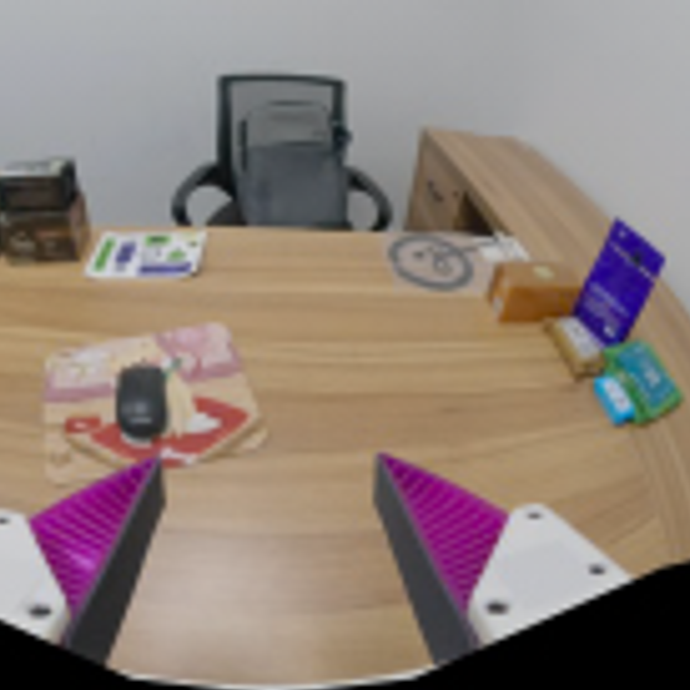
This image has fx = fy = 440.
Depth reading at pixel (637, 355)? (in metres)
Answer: 0.62 m.
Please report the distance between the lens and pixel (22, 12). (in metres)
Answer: 1.04 m.
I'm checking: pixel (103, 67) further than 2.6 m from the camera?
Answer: No.
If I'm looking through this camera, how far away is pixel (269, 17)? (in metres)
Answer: 1.34 m.
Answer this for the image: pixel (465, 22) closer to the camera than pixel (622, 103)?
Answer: No.
